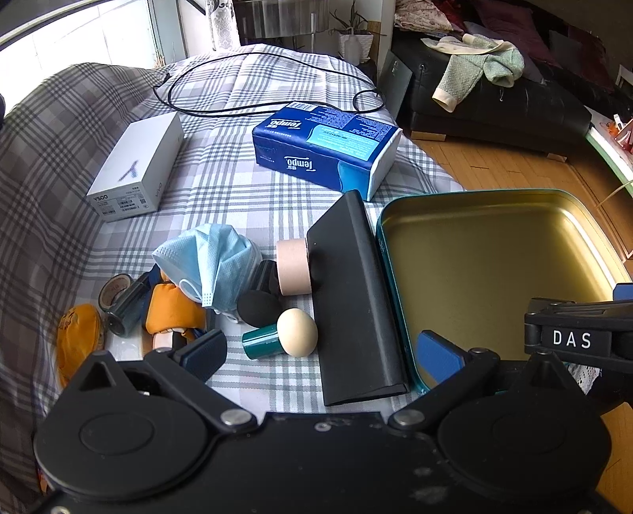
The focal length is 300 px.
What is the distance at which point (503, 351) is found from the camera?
0.741 feet

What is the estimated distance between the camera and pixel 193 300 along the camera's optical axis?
219 mm

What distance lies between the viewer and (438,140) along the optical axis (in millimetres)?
1096

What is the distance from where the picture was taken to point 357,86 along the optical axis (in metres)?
0.525

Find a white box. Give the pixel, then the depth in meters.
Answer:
(135, 166), 0.300 meters

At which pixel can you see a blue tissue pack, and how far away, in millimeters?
[328, 146], 299 millimeters

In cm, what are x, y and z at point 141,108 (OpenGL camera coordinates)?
(-35.4, 29.4, -43.8)

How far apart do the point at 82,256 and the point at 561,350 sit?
0.446 meters

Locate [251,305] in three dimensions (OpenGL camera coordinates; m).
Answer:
(-0.057, -0.035, -0.226)

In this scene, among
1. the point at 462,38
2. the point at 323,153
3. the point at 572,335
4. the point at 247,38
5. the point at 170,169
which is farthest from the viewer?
the point at 462,38

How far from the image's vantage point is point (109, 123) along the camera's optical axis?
0.351 metres

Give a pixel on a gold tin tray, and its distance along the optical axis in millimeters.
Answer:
[495,253], 287 millimeters

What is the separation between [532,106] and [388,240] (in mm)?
1145

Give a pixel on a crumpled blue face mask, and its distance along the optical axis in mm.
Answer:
(210, 261), 224 mm

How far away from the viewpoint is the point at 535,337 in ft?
0.336

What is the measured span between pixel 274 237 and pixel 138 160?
213 millimetres

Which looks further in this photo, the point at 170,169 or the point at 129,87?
the point at 129,87

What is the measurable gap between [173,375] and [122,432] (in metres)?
0.030

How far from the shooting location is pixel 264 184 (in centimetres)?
34.7

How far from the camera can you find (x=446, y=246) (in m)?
0.292

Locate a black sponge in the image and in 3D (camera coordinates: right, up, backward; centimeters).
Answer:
[259, 308], at (-5.0, -3.8, -22.6)

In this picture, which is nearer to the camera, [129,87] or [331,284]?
[331,284]

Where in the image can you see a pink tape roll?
[293,267]
